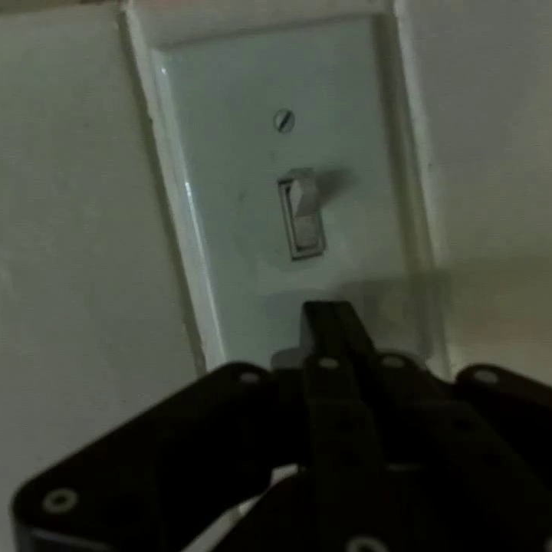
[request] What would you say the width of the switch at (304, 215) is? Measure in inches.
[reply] 0.5 in
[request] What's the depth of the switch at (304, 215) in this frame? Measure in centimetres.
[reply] 17.4 cm
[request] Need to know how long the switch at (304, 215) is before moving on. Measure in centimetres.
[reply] 2.8 cm
